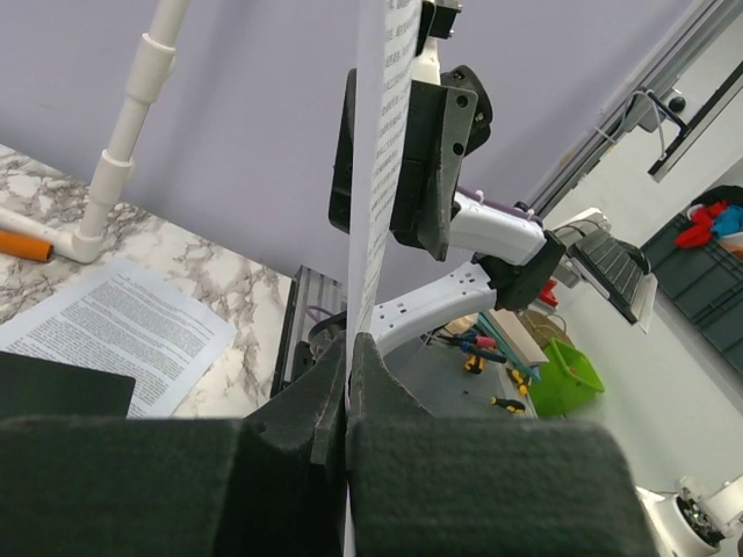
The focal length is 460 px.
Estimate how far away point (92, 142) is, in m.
0.74
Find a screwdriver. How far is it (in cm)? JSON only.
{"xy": [514, 406], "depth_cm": 95.1}
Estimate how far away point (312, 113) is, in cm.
73.6
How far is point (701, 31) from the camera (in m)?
0.66
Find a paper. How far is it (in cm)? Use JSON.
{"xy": [122, 322], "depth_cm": 59.6}
